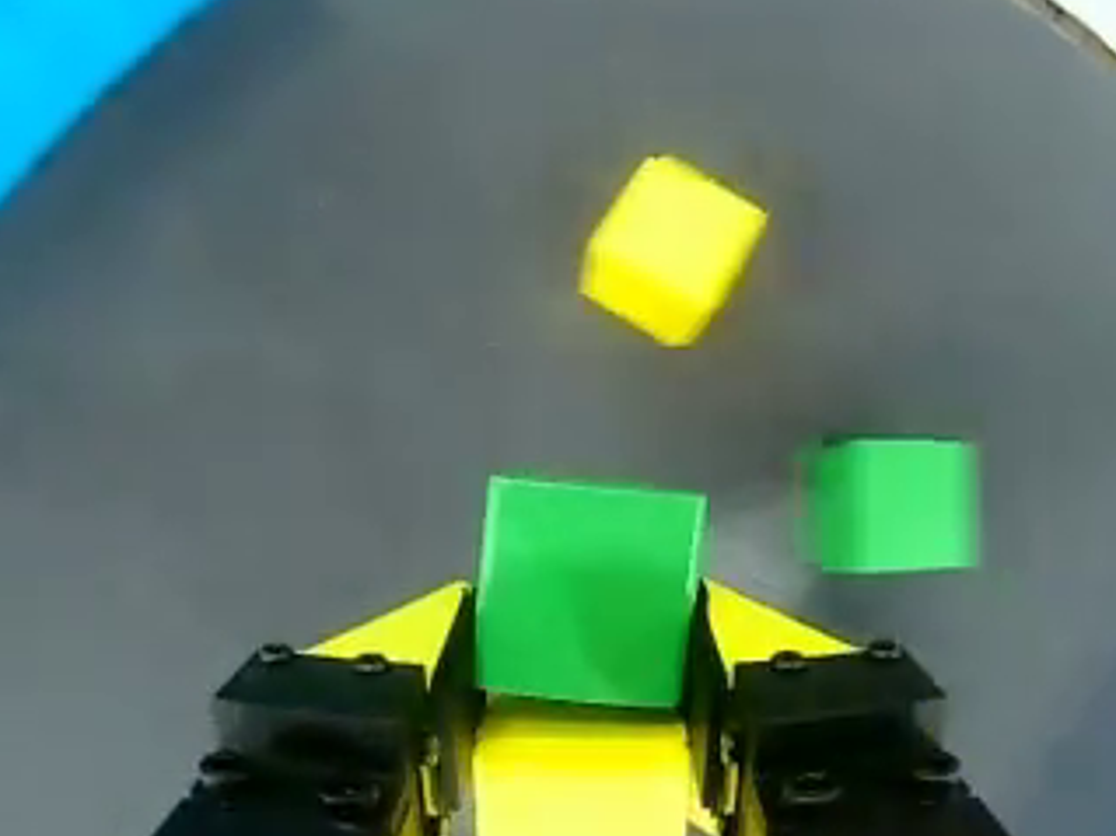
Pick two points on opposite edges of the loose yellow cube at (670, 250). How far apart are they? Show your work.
Actual size ≈ 3.4 cm
Edge pixels: (607, 213), (733, 288)
Apparent size = √((733 - 607)² + (288 - 213)²) = 147 px
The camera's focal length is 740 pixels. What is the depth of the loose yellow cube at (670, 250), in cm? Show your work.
Depth = focal length × actual size / apparent size = 740 × 3.4 / 147 = 17.1 cm
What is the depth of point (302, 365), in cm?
18.1
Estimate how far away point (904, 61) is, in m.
0.224
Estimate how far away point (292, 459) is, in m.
0.173
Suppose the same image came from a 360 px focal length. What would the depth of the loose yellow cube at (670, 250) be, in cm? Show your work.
Depth = focal length × actual size / apparent size = 360 × 3.4 / 147 = 8.3 cm
